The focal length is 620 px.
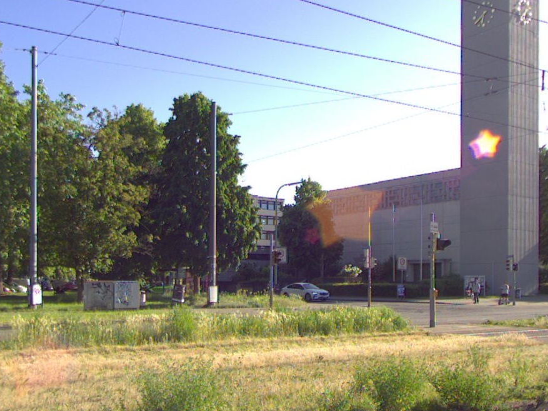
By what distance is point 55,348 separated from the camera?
10.8 meters

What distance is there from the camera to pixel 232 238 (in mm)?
47852

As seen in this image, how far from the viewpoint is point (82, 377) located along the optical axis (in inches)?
301

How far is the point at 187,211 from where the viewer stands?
47.2m

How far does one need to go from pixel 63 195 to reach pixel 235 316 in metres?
20.4

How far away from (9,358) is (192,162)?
38947mm

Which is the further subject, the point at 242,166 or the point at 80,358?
the point at 242,166

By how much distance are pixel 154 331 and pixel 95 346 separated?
1781 millimetres

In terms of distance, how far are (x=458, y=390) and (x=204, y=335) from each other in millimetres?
7564

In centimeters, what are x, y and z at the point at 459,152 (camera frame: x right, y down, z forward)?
(1791, -484, 6241)

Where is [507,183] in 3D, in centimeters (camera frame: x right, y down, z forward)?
(2125, -173, 5880)

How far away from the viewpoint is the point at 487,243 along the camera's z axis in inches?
2327

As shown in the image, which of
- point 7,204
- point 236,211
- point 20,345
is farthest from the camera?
point 236,211

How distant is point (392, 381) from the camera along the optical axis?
5885mm

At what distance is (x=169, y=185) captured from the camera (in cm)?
4731

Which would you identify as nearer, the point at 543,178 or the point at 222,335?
the point at 222,335

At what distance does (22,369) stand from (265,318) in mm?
7727

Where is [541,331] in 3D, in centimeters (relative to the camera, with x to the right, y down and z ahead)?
(684, 314, 1616)

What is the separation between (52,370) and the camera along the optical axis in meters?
8.03

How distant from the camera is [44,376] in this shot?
773 cm

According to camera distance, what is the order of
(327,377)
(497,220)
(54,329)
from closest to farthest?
(327,377), (54,329), (497,220)

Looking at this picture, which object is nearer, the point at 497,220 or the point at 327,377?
the point at 327,377

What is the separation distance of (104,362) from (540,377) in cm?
609
